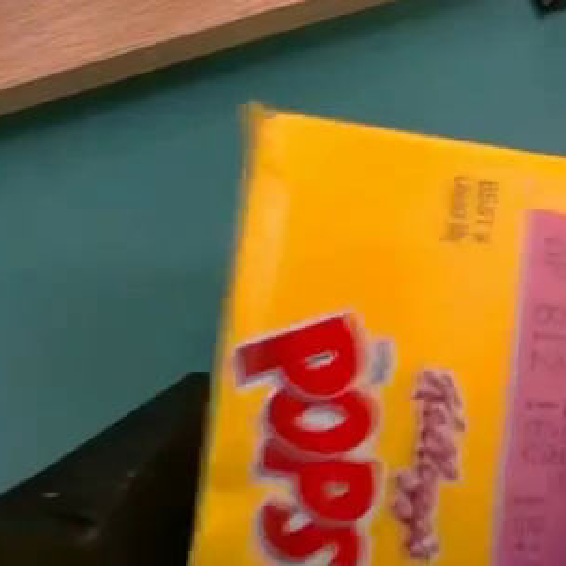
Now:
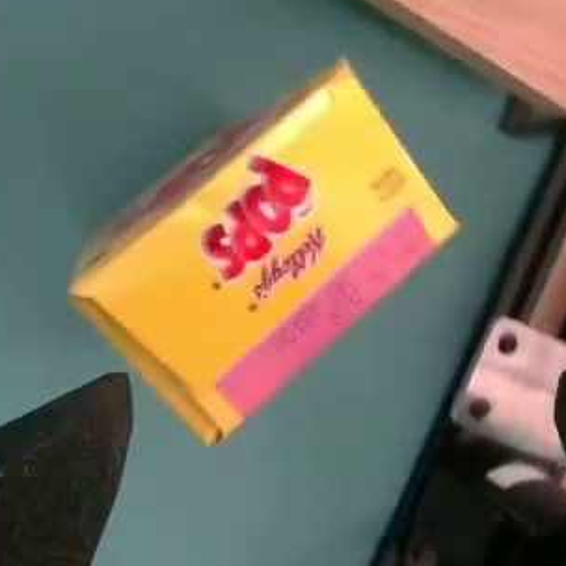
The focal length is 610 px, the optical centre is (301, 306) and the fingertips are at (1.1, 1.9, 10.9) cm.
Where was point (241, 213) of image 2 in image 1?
[286, 459]
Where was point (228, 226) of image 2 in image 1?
[282, 495]
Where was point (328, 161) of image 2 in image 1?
[353, 258]
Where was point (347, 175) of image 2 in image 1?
[400, 252]
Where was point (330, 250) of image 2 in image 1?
[471, 381]
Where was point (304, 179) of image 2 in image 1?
[336, 326]
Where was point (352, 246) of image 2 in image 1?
[502, 345]
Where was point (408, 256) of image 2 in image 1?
out of view
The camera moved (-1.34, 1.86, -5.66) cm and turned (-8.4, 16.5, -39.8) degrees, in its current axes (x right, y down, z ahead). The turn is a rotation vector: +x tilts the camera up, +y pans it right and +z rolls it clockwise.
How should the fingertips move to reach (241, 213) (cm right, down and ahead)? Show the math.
In image 1: (286, 459)
Lens distortion: small
Corrected for the turn = (286, 459) rotated by (8.4, -16.5, 39.8) degrees = (49, 273)
Shift in x = 49 − 241 = -192 px
Pixels from centre = 49 − 301 = -252 px
Depth = (focal length × move right − pixels from centre × move ahead) ÷ shift = (610 × (-1.34) − (-252) × (-5.66)) ÷ (-192) = (-817.4 − 1426.32) ÷ (-192) = -2243.72 ÷ (-192) = 11.7 cm
Right of the camera = (x − centre x) × depth ÷ focal length = (241 − 301) × 11.7 ÷ 610 = -1.2 cm
Down from the camera = (y − centre y) × depth ÷ focal length = (213 − 306) × 11.7 ÷ 610 = -1.8 cm
From the fingertips = (right, down, depth) − fingertips = (-1.2, -1.8, 11.7) − (1.1, 1.9, 10.9) = (-2.3, -3.7, 0.8) cm
Between the fingers? no
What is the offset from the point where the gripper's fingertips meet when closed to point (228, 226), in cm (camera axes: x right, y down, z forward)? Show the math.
In image 1: (282, 495)
Lens distortion: small
Corrected for the turn = (282, 495) rotated by (8.4, -16.5, 39.8) degrees = (22, 299)
Shift in x = 22 − 228 = -206 px
Pixels from centre = 22 − 301 = -279 px
Depth = (focal length × move right − pixels from centre × move ahead) ÷ shift = (610 × (-1.34) − (-279) × (-5.66)) ÷ (-206) = (-817.4 − 1579.14) ÷ (-206) = -2396.54 ÷ (-206) = 11.6 cm
Right of the camera = (x − centre x) × depth ÷ focal length = (228 − 301) × 11.6 ÷ 610 = -1.4 cm
Down from the camera = (y − centre y) × depth ÷ focal length = (226 − 306) × 11.6 ÷ 610 = -1.5 cm
From the fingertips = (right, down, depth) − fingertips = (-1.4, -1.5, 11.6) − (1.1, 1.9, 10.9) = (-2.5, -3.4, 0.7) cm
Between the fingers? no
